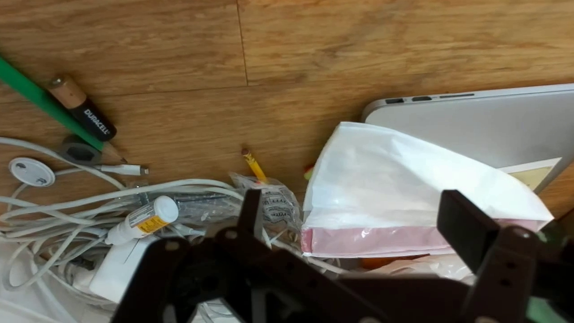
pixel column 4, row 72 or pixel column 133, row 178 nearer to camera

pixel column 4, row 72

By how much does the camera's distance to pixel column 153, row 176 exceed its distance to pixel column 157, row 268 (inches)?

roughly 7.4 inches

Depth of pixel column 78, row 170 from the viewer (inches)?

roughly 10.3 inches

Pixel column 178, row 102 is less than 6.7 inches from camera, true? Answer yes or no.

no

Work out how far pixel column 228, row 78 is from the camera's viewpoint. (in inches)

roughly 8.4 inches

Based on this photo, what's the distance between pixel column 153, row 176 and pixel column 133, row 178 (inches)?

roughly 0.6 inches

